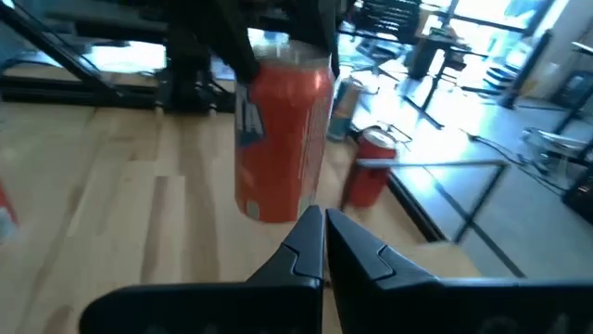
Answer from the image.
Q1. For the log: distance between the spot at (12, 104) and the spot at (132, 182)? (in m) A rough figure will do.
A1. 0.32 m

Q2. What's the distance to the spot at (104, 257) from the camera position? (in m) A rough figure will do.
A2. 0.35 m

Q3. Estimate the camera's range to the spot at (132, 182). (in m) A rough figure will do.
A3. 0.45 m

